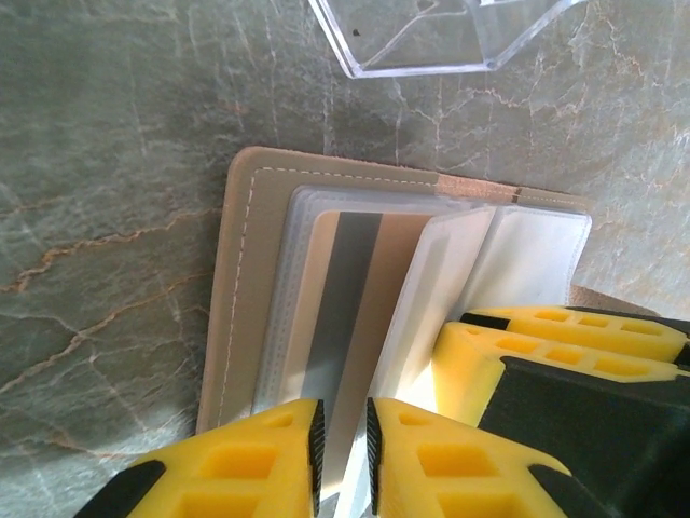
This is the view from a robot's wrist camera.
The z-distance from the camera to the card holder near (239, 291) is 0.086 metres.
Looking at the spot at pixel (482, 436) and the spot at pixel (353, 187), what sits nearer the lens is the spot at pixel (482, 436).
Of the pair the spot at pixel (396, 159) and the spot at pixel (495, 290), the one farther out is the spot at pixel (495, 290).
